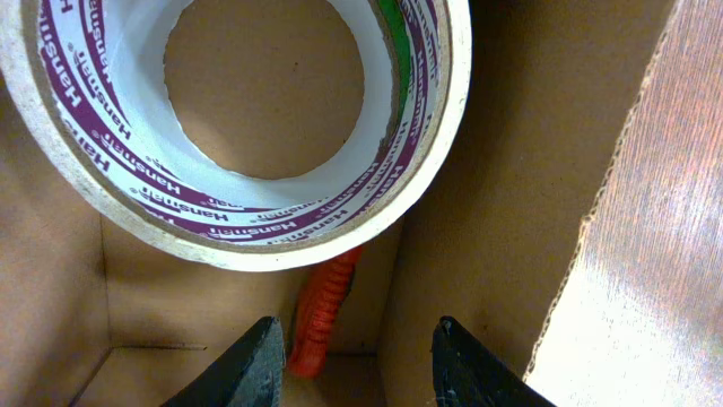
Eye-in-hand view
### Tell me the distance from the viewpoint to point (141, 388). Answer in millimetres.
approximately 168 millimetres

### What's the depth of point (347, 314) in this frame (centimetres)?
approximately 19.0 centimetres

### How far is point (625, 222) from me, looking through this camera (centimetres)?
approximately 19.1 centimetres

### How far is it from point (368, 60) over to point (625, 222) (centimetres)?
approximately 15.9 centimetres

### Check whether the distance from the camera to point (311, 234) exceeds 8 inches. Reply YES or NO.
NO

